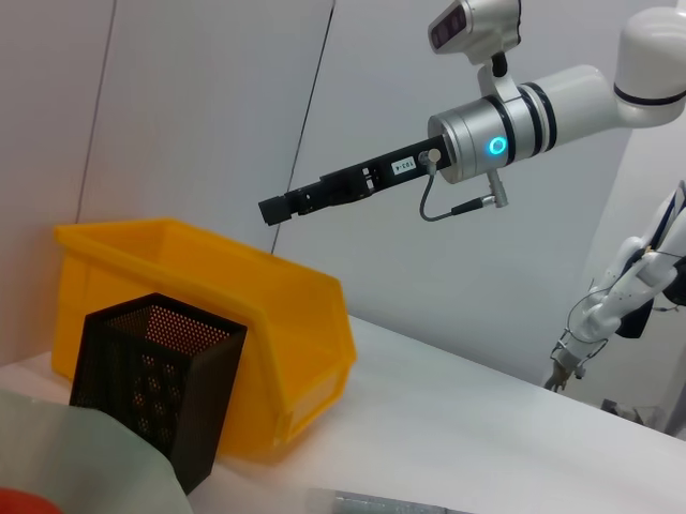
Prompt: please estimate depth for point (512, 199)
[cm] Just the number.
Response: 81.2

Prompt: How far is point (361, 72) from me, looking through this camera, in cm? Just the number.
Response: 84.1

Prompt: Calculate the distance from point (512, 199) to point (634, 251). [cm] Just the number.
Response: 138.4

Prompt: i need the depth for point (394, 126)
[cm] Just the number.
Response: 84.0

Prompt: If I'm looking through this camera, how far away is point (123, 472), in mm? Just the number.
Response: 356

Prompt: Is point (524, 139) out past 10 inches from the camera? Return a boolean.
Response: true

